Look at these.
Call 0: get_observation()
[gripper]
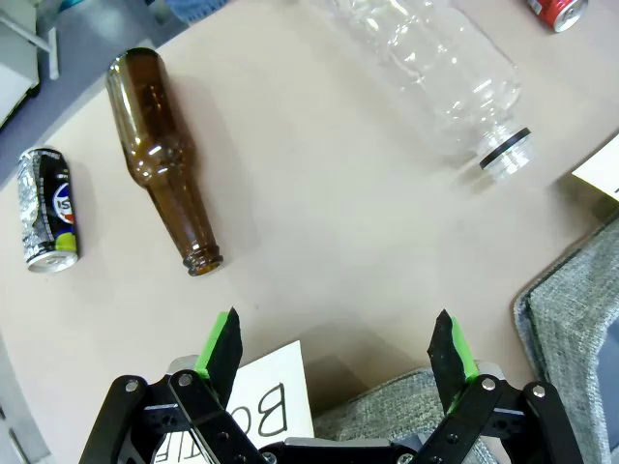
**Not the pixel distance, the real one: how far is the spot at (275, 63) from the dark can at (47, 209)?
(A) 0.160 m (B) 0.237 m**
(B) 0.237 m

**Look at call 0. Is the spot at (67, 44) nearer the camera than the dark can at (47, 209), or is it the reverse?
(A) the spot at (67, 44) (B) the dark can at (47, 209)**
(B) the dark can at (47, 209)

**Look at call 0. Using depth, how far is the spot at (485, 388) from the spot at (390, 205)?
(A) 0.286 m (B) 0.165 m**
(B) 0.165 m

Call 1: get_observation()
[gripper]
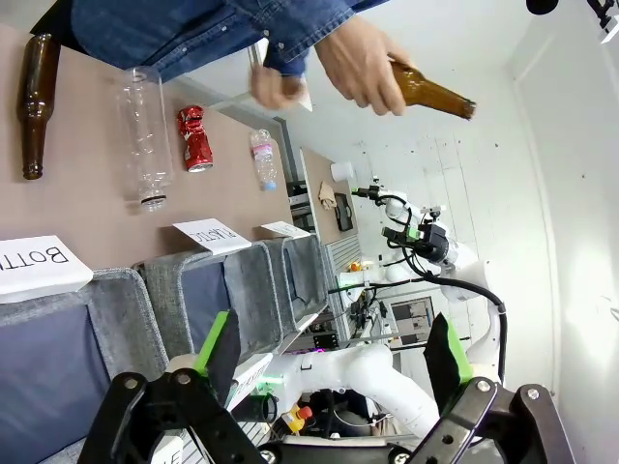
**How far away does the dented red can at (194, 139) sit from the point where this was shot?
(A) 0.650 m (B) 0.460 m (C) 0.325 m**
(A) 0.650 m

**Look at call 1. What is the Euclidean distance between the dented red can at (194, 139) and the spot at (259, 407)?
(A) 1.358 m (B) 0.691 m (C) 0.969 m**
(B) 0.691 m

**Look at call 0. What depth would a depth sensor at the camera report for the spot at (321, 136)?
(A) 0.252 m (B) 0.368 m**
(A) 0.252 m

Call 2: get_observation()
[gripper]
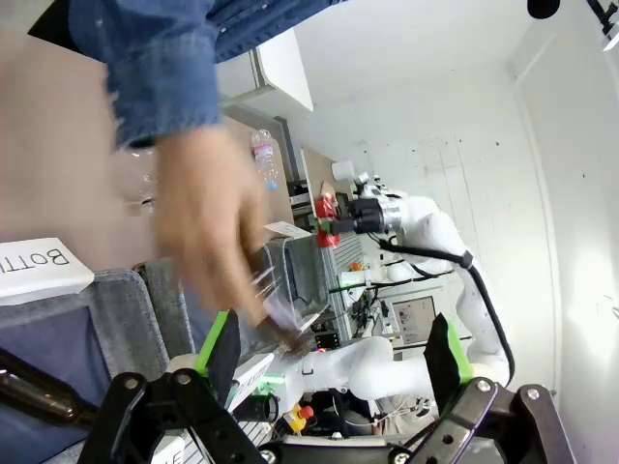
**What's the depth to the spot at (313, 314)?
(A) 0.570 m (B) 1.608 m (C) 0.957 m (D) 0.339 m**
(C) 0.957 m

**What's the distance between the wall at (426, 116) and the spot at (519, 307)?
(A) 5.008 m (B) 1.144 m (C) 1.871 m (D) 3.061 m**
(C) 1.871 m

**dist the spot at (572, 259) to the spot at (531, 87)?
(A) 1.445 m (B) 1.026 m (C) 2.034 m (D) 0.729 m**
(A) 1.445 m

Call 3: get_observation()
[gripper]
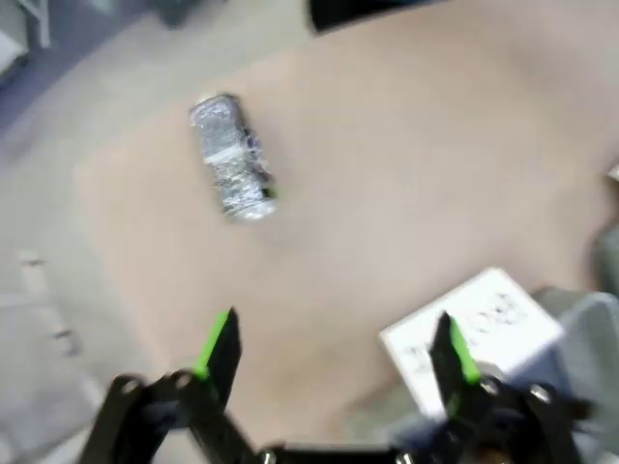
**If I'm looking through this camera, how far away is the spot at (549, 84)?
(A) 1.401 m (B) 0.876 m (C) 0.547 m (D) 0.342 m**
(D) 0.342 m

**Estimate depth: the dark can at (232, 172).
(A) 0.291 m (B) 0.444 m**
(A) 0.291 m

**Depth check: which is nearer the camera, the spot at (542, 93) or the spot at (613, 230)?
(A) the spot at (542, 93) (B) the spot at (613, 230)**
(B) the spot at (613, 230)

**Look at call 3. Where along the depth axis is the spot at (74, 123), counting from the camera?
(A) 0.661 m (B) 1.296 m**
(B) 1.296 m

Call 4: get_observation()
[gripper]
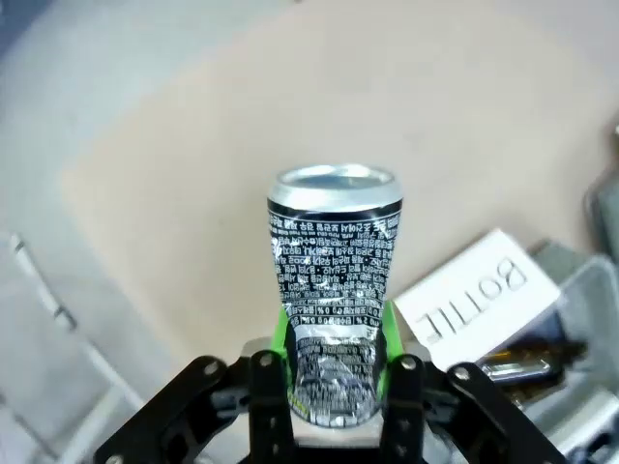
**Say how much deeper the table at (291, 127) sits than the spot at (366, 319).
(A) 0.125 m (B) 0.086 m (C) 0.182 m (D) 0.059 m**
(C) 0.182 m

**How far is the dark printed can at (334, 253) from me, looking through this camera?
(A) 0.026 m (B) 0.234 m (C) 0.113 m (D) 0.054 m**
(C) 0.113 m

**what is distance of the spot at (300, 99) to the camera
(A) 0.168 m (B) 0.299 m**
(B) 0.299 m

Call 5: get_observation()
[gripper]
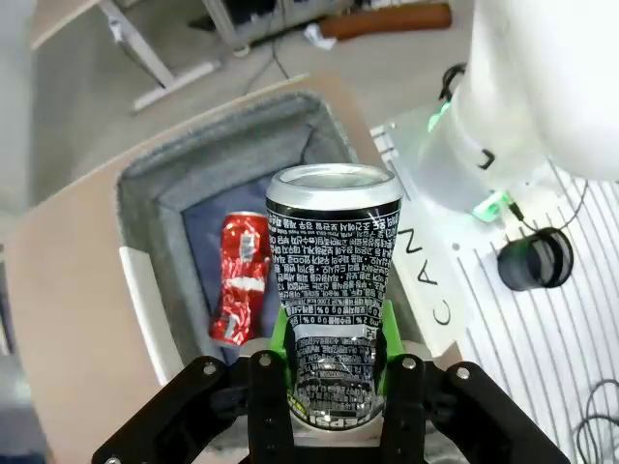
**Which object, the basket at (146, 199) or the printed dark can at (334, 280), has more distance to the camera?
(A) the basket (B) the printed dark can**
(A) the basket

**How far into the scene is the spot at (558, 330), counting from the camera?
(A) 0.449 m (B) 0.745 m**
(A) 0.449 m

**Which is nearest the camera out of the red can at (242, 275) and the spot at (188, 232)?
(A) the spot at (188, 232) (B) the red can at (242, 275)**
(B) the red can at (242, 275)

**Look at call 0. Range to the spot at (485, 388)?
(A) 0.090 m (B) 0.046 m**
(A) 0.090 m

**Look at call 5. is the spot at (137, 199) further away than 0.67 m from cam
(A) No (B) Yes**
(A) No

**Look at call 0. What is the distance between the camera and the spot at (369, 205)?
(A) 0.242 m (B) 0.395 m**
(A) 0.242 m

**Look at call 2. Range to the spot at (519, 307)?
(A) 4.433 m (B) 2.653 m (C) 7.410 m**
(B) 2.653 m

